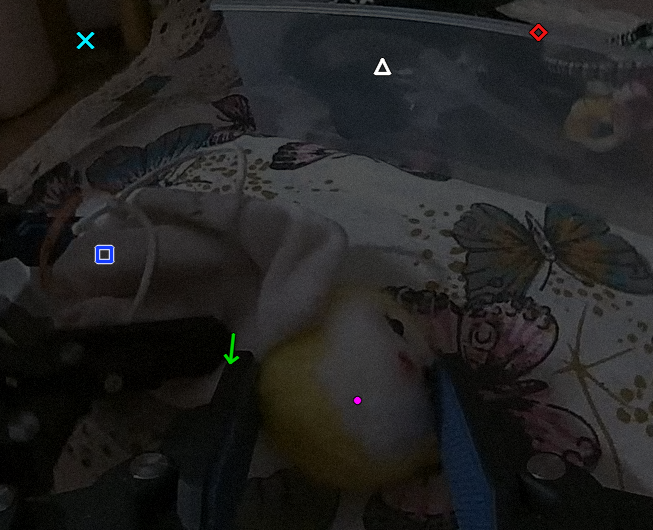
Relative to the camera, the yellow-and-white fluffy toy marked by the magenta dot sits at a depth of 106mm.
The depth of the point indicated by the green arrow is 115mm.
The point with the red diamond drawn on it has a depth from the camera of 145mm.
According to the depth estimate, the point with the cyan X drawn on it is 441mm from the camera.
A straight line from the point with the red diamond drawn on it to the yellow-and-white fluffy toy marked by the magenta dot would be 126mm long.
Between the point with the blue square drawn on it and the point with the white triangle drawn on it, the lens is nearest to the point with the blue square drawn on it.
